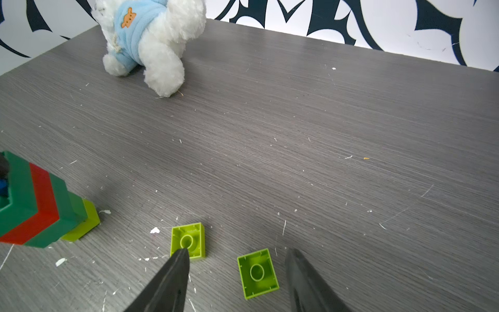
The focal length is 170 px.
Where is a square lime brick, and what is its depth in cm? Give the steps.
Location: (258, 278)
Edges: (241, 278), (273, 269)
Apparent size = √((273 - 241)² + (278 - 269)²) = 33 px
Physical size ≈ 3.1 cm
Depth = focal length × physical size / apparent size = 170 × 3.1 / 33 = 16.0 cm
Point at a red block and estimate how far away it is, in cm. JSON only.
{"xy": [45, 217], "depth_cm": 15.3}
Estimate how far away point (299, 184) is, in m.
0.229
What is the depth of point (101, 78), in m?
0.399
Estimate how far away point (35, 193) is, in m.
0.155
